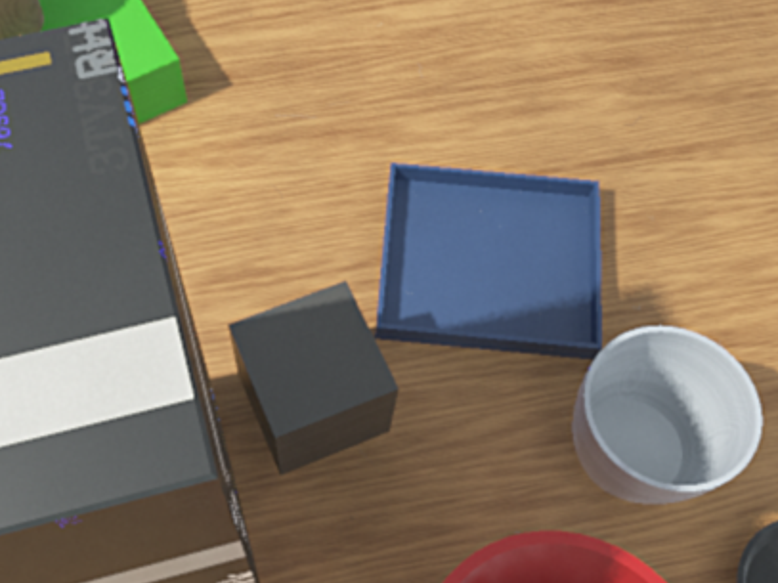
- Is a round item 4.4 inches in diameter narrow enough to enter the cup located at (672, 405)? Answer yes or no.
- no
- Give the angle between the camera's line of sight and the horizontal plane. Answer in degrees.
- 62 deg
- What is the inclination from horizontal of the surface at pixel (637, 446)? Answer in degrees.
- 0 deg
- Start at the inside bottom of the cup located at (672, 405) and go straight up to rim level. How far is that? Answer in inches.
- 1.6 inches
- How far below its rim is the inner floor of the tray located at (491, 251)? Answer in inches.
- 0.3 inches
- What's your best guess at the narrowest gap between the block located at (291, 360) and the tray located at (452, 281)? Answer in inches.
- 0.4 inches
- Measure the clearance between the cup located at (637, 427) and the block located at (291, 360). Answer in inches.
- 2.3 inches
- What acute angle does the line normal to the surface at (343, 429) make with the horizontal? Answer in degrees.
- 0 deg
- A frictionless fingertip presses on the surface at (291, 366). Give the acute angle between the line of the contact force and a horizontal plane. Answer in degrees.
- 90 deg
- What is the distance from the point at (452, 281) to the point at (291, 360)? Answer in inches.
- 3.5 inches
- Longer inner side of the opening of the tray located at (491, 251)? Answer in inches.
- 3.1 inches
